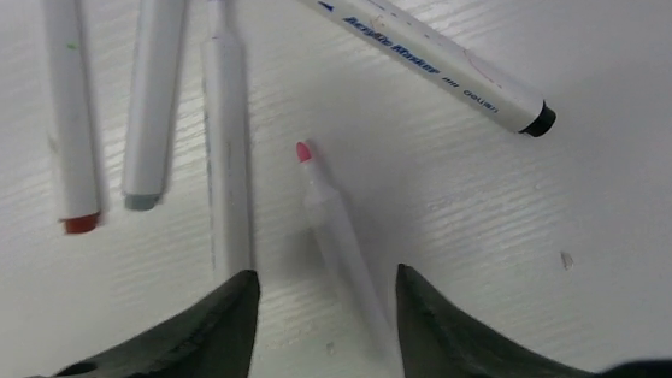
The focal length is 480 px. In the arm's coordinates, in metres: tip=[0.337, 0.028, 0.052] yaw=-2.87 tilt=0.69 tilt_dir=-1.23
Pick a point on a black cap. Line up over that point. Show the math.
Black cap: pixel (540, 127)
Spot straight below the gripper: (332, 259)
Gap right in the picture ≈ 0.068 m
Gap up in the picture ≈ 0.046 m
Picture right, in the arm's axes = (cos(yaw), sin(yaw)) = (cos(-2.87), sin(-2.87)) = (-0.963, -0.268)
Picture up, in the arm's axes = (-sin(yaw), cos(yaw)) = (0.268, -0.963)
Move = gap right · picture right + gap up · picture up = 0.068 · (-0.963, -0.268) + 0.046 · (0.268, -0.963) = (-0.053, -0.063) m
New position = tip + move = (0.337, 0.028) + (-0.053, -0.063) = (0.284, -0.035) m
Distance to move = √((-0.053)² + (-0.063)²) = 0.082 m
Already lined up (within 0.02 m)? 0.082 ≥ 0.02, so no
